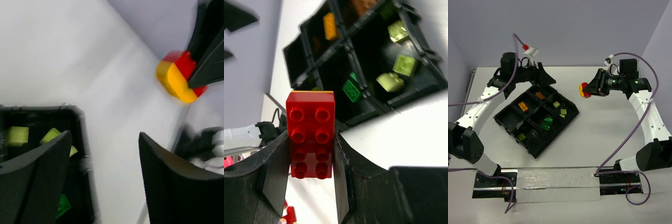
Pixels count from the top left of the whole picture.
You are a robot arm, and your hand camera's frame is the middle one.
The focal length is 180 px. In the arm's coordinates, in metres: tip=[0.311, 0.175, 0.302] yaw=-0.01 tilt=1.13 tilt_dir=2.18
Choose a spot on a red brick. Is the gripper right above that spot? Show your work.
Red brick: pixel (311, 140)
Going straight down, the gripper lands at: (440, 116)
Error right in the picture ≈ 0.012 m, ignoring height (the point only appears left of the landing spot because of the viewpoint)
Error up in the picture ≈ -0.003 m
Picture right, in the arm's axes = (cos(yaw), sin(yaw)) = (cos(-0.01), sin(-0.01)) = (1.000, -0.010)
Picture up, in the arm's axes = (-sin(yaw), cos(yaw)) = (0.010, 1.000)
Move = error right × picture right + error up × picture up = 0.012 × (1.000, -0.010) + (-0.003) × (0.010, 1.000) = (0.012, -0.003) m
New position = tip + move = (0.311, 0.175) + (0.012, -0.003) = (0.323, 0.172) m
Length of the move = √(0.012² + (-0.003)²) = 0.012 m
Lined up (within 0.02 m)? 0.012 < 0.02, so yes
